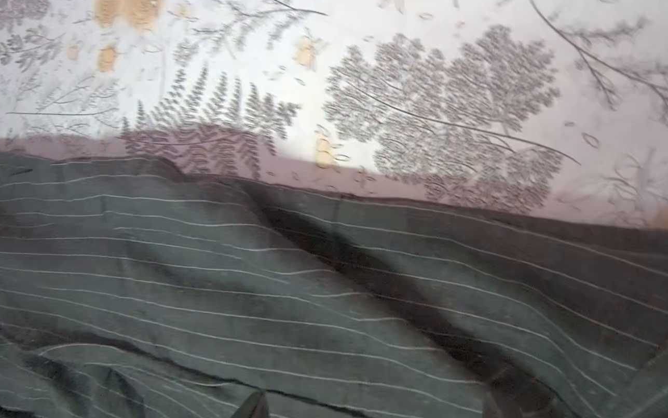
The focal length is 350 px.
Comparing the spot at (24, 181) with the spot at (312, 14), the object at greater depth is the spot at (24, 181).
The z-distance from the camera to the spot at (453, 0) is 17.4 cm.
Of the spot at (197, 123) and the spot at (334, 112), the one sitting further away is the spot at (197, 123).
